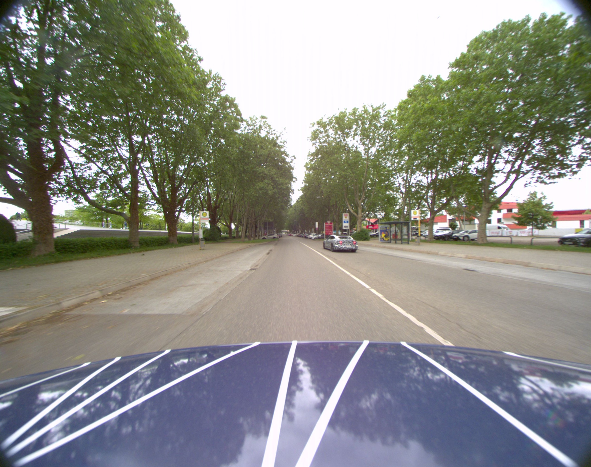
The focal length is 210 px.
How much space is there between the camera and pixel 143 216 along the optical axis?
2835 cm

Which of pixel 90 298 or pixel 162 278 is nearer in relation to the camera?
pixel 90 298

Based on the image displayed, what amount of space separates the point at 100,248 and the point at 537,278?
24.4m

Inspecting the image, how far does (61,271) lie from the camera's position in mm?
9173

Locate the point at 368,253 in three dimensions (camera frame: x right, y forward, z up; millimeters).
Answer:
(5428, 15807, -1475)

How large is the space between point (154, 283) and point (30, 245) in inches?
382

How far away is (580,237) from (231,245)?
30737mm

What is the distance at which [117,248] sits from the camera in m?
17.6

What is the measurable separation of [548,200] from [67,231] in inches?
2754

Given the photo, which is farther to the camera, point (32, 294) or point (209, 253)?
point (209, 253)

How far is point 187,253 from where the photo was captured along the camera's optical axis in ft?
52.6

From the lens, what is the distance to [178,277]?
27.5 feet

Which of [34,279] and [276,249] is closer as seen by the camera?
[34,279]

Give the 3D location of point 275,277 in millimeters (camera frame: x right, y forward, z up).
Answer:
(-763, 8183, -1719)

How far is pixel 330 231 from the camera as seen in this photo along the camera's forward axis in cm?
4539

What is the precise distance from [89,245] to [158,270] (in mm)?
10269

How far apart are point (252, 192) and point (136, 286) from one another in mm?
20513

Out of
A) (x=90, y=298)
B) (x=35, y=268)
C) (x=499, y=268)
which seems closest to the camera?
(x=90, y=298)

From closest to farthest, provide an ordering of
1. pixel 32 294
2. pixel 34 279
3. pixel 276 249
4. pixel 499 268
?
pixel 32 294
pixel 34 279
pixel 499 268
pixel 276 249

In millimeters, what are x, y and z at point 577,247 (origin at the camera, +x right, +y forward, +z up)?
(19789, 14850, -953)

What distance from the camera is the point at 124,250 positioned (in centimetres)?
1808

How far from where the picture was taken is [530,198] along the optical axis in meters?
34.1

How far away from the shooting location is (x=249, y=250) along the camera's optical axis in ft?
68.3
